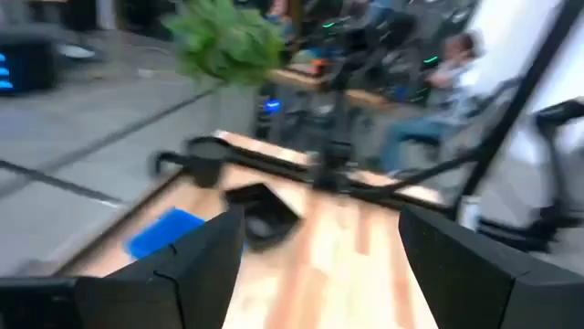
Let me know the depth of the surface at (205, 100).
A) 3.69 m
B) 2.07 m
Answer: A) 3.69 m
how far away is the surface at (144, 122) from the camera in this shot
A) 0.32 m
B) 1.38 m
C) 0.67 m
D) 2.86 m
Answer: D) 2.86 m
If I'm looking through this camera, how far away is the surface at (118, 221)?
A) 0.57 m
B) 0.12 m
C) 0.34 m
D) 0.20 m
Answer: A) 0.57 m
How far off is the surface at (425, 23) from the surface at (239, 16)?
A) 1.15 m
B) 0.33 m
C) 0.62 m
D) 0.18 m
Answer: B) 0.33 m
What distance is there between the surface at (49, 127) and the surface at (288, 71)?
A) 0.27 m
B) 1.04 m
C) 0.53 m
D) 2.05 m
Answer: D) 2.05 m
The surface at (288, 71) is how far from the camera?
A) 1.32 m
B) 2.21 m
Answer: B) 2.21 m
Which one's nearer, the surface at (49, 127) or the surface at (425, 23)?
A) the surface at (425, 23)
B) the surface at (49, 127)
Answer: A) the surface at (425, 23)
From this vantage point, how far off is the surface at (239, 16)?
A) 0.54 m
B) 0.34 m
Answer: A) 0.54 m
